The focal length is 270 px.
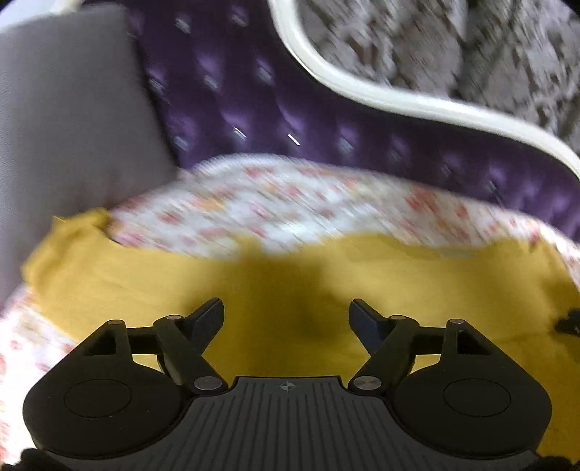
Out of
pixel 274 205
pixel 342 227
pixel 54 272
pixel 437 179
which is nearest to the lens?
pixel 54 272

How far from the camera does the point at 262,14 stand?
365 mm

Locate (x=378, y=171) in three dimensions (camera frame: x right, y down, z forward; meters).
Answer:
(0.168, -0.128, 0.458)

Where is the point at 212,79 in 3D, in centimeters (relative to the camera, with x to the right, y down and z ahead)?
(-13.1, -29.2, 41.0)

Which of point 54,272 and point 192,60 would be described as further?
point 192,60

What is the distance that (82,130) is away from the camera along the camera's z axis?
0.23 metres

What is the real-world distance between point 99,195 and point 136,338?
265 millimetres

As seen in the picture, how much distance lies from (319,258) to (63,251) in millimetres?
264

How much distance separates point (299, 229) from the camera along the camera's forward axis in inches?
11.90

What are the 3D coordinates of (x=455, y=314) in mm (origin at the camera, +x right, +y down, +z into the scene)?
(152, 65, 204)

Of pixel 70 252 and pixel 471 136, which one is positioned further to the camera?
pixel 471 136

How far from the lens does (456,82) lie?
367mm

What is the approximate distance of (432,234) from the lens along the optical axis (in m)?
0.31

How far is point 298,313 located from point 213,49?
455 mm

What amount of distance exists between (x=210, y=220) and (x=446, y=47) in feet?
1.62

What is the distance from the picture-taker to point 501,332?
7.29 inches

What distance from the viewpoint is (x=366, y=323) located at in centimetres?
11.9

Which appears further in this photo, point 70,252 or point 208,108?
point 208,108

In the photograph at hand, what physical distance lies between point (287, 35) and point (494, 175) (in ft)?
1.52

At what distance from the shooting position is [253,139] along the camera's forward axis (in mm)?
467

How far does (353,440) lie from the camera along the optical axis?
0.04 meters

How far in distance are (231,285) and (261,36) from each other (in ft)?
1.44

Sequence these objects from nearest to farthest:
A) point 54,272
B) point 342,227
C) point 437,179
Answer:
1. point 54,272
2. point 342,227
3. point 437,179
